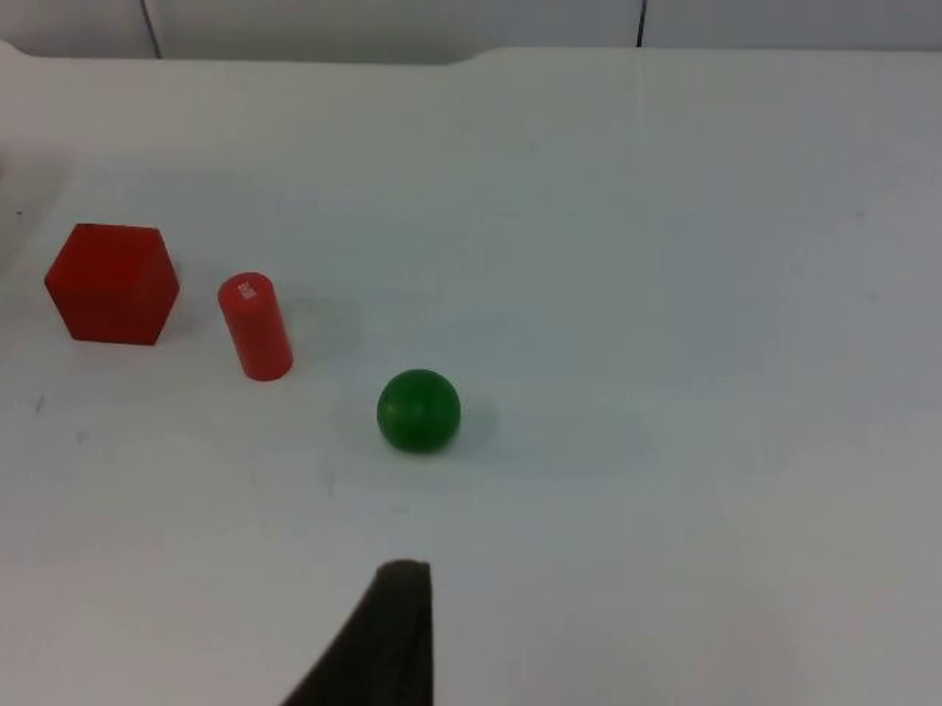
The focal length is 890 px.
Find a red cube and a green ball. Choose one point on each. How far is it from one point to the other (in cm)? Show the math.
Red cube: at (112, 287), depth ≈ 49.0 cm
Green ball: at (417, 408), depth ≈ 44.8 cm
Difference across the image ≈ 17.9 cm
Depth difference = 49.0 − 44.8 = 4.2 cm
Straight-line distance = √(difference across the image² + depth difference²) = √(17.9² + 4.2²) = 18.4 cm
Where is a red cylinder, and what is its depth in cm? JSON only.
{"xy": [246, 294], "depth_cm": 46.6}
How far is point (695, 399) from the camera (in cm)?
49.3
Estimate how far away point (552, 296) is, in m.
0.55
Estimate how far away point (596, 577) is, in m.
0.42
